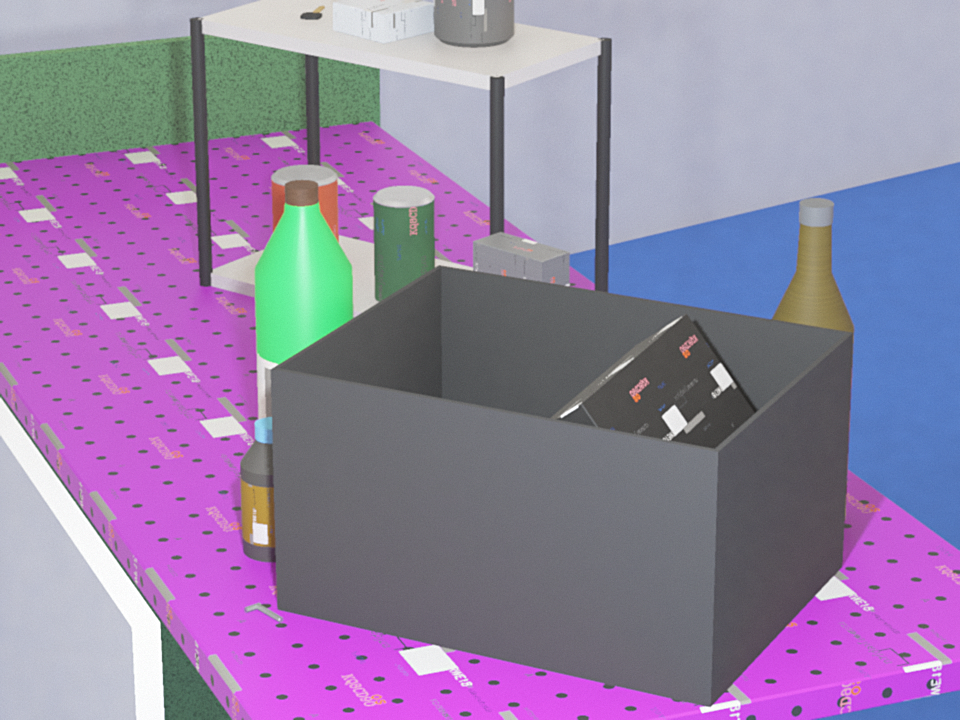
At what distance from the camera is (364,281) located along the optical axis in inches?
128.19

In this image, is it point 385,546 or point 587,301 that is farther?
point 587,301

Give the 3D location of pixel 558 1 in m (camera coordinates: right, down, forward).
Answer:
(0.161, -0.736, 6.007)

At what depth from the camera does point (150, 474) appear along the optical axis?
2778mm

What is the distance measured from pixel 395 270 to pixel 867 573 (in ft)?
2.555

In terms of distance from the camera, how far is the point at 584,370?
2.630 meters

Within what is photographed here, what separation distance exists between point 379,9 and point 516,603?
0.919 meters

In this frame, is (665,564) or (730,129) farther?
(730,129)

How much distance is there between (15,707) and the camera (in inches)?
99.91

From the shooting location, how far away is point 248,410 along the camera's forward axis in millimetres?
2932

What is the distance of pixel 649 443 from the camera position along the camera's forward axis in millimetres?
2277

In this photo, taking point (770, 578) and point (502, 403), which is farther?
point (502, 403)

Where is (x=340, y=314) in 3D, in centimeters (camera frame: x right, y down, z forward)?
(-12.4, -4.1, 260.9)

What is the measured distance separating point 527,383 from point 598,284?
21.36 inches

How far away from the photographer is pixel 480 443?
7.707 ft

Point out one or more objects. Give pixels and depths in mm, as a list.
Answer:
- hex key (263, 611): 2489 mm

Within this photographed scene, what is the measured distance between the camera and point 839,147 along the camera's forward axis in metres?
6.608

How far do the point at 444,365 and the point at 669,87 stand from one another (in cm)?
363.1
